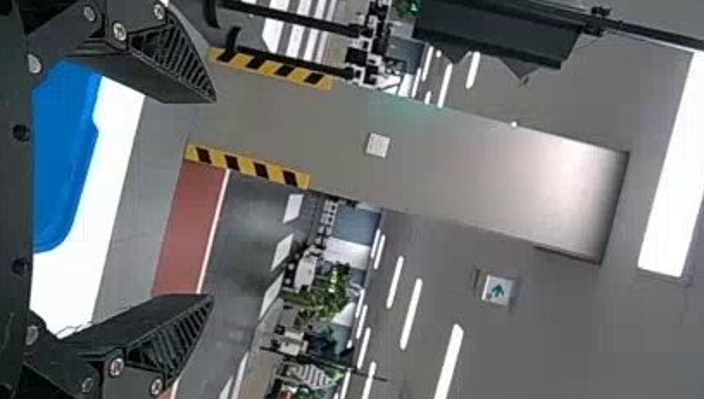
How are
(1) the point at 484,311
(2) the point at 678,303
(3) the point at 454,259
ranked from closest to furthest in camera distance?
(2) the point at 678,303
(1) the point at 484,311
(3) the point at 454,259

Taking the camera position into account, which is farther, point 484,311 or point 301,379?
point 301,379

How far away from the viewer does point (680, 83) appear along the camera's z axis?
201.8 centimetres

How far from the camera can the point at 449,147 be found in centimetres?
224.5

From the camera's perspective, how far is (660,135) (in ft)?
6.787

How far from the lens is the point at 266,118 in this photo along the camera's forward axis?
2.222 m

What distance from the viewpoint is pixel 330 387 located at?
6.902 metres

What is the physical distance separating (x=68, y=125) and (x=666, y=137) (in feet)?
8.541

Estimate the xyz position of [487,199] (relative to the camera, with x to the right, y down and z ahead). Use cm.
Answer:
(81.1, -0.1, 224.7)

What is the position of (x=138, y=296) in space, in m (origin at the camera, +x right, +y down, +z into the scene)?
(-1.207, 0.548, 2.090)

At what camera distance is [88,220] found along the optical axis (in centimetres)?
46.7

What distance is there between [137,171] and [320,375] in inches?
240.64

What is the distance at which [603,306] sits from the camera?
2.168 metres

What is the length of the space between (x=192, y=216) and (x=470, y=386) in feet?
9.558

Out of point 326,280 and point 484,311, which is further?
point 326,280

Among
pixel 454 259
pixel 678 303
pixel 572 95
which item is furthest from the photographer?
pixel 454 259

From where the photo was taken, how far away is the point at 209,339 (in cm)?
353.8

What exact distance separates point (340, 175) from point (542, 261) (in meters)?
1.764

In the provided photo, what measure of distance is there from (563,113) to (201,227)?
3.061 m

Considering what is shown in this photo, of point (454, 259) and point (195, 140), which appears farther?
point (454, 259)

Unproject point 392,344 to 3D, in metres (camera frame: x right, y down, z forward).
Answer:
(0.665, 2.386, 6.148)

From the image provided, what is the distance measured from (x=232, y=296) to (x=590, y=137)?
3539mm

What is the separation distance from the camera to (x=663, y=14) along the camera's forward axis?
90.75 inches
